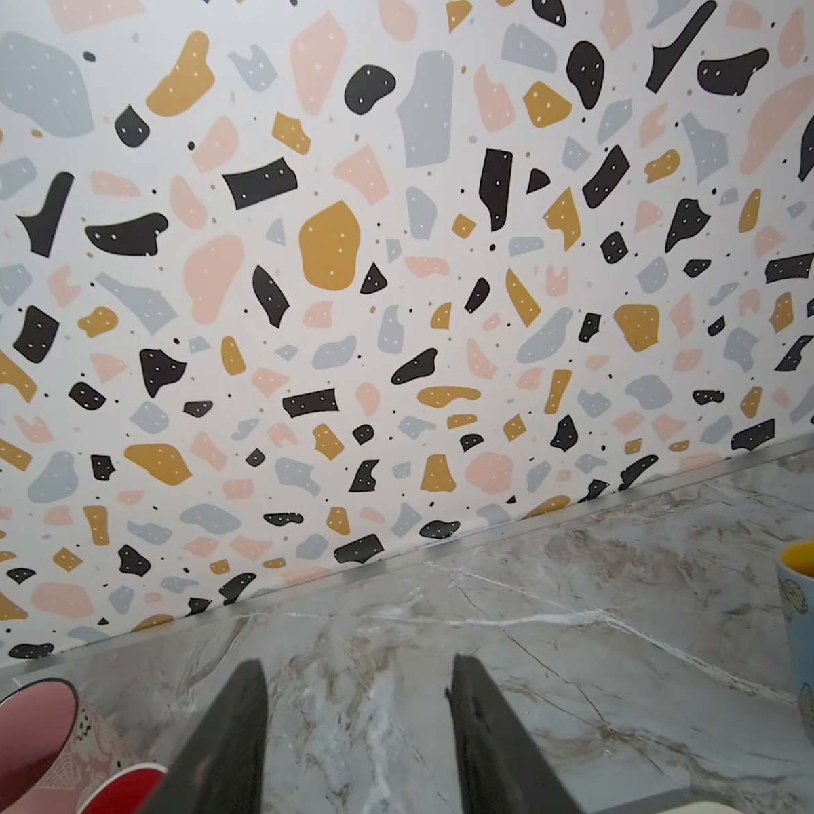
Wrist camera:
1. Based on this wrist cam shot, is the pink mug seen at [39, 722] left of where the TCP is now? Yes or no?
Yes.
2. Range to the pink mug seen at [39, 722] in inches? No need to be exact. Tell me briefly.
Around 14 inches.
3. In the gripper's own frame, where vertically is the pink mug seen at [39, 722] compared with the gripper's line of pointing in inches? No need to be exact. Answer in a sentence.
Move 10 inches down.
